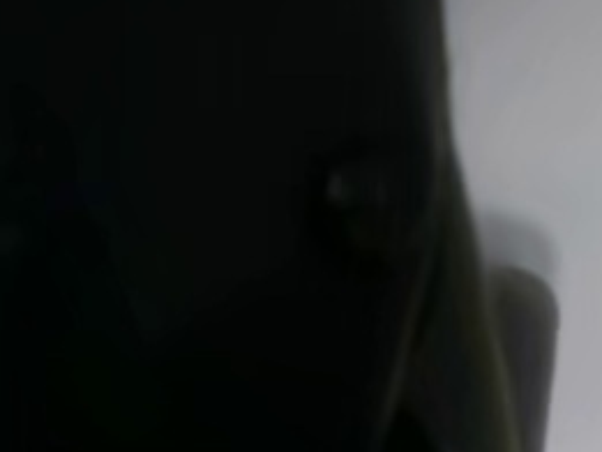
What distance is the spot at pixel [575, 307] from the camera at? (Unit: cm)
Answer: Around 32.2cm.
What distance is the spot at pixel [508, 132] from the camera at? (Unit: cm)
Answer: Around 32.0cm.
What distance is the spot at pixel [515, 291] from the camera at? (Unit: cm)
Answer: Around 31.4cm.
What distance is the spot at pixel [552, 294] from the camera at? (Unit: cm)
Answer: Around 32.2cm.
